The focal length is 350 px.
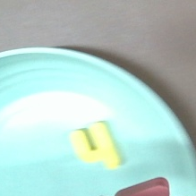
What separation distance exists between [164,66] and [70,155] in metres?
0.089

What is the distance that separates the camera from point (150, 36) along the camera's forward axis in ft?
0.743

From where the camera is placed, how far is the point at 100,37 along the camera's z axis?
0.235 m

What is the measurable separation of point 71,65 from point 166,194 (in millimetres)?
114

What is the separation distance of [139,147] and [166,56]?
0.209 feet

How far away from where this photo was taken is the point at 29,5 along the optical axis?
24.3 centimetres

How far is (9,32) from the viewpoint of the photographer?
9.81 inches

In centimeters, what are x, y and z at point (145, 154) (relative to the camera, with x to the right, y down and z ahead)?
(3.2, 3.8, 23.3)

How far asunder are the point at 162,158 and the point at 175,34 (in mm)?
83

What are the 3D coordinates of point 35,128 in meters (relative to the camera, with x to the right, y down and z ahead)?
(-0.042, 0.021, 0.251)

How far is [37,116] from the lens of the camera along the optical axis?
249 millimetres

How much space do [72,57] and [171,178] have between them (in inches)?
3.98

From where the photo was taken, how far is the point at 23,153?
0.256 metres

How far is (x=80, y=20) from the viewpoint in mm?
236

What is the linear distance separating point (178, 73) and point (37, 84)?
3.73 inches

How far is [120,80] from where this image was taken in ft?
0.708

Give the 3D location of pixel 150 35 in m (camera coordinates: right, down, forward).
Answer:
(0.035, -0.041, 0.226)

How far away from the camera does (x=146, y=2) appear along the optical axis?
0.734 feet
